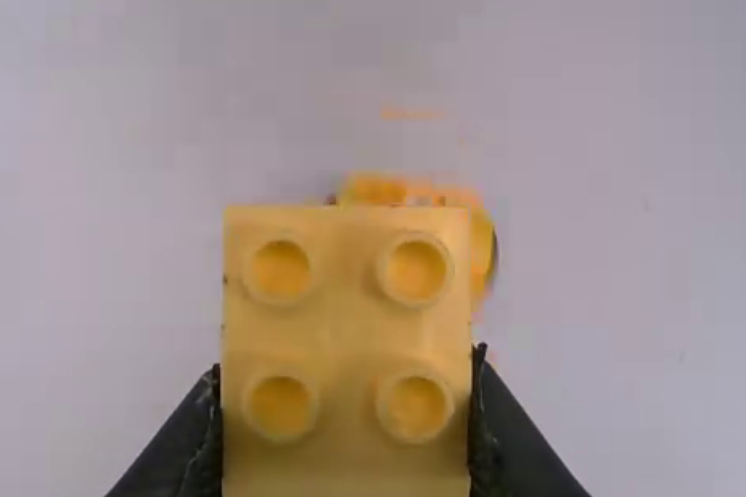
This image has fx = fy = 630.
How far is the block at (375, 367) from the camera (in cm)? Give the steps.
Real span: about 3.3 cm
Edge pixels: (222, 367), (470, 367)
Span in pixels = 470 - 222 = 248 px
Depth = focal length * real span / span in pixels = 630 * 3.3 / 248 = 8.4 cm
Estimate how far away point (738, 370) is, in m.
0.239
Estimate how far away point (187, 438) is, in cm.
7.2
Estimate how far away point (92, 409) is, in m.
0.226
